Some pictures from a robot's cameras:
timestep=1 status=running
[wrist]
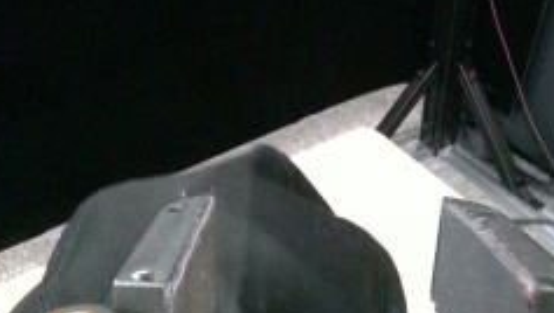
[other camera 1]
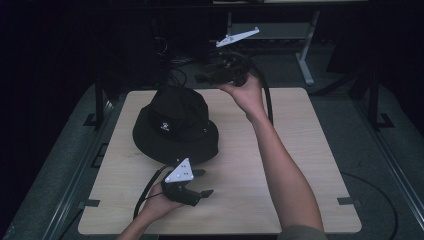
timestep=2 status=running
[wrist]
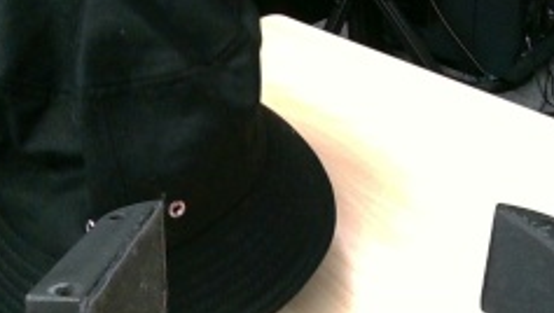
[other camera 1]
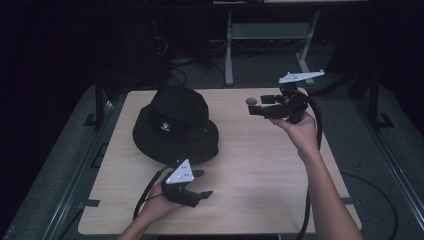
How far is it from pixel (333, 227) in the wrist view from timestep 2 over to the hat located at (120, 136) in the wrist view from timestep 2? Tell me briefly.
Best guess: 156 mm.
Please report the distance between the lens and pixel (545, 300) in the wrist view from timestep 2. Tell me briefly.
Roughly 81 mm from the viewpoint.
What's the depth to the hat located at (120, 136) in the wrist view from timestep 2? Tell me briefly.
I'd estimate 226 mm.
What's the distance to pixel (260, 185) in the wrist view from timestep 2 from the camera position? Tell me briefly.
Pixel (260, 185) in the wrist view from timestep 2 sits about 298 mm away.
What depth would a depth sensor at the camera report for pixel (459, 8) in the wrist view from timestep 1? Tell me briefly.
1322 mm from the camera.
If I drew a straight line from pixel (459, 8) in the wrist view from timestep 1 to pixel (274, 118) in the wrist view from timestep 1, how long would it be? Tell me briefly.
Roughly 551 mm in a straight line.
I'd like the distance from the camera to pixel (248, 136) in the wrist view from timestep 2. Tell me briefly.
Its depth is about 266 mm.
